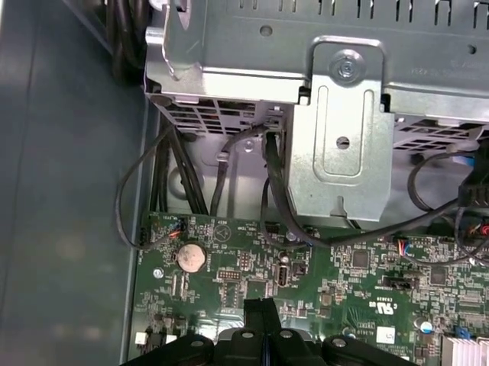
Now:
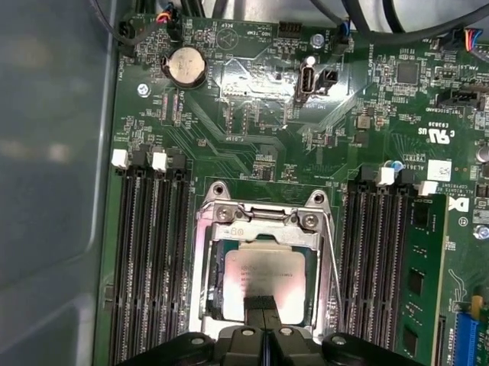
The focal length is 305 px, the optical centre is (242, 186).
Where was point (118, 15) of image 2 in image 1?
[138, 217]
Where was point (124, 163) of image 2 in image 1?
[144, 341]
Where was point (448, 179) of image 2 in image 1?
[392, 342]
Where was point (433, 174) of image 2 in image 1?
[381, 338]
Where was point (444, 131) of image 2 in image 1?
[389, 304]
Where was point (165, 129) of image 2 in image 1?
[174, 302]
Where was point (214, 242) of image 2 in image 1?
out of view
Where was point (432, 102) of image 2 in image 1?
[380, 282]
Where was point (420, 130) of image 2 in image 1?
[370, 303]
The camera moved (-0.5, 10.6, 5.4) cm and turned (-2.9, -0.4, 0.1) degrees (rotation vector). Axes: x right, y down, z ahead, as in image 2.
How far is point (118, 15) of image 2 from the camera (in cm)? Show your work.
In image 1: (138, 217)
Lens distortion: small
With the camera's turn undone = (138, 217) rotated by (2.9, 0.4, -0.1) degrees = (141, 202)
Disparity in y = 202 - 15 = 187 px
Pixels from centre = 202 - 186 = 16 px
Depth = (focal length × move down - pixels from centre × move ahead) / disparity = (305 × 10.6 - 16 × 5.4) / 187 = (3233 - 86.4) / 187 = 3146.6 / 187 = 16.8 cm
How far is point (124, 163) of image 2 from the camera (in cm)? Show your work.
In image 1: (144, 341)
Lens distortion: small
With the camera's turn undone = (144, 341) rotated by (2.9, 0.4, -0.1) degrees = (149, 322)
Disparity in y = 322 - 163 = 159 px
Pixels from centre = 322 - 186 = 136 px
Depth = (focal length × move down - pixels from centre × move ahead) / disparity = (305 × 10.6 - 136 × 5.4) / 159 = (3233 - 734.4) / 159 = 2498.6 / 159 = 15.7 cm
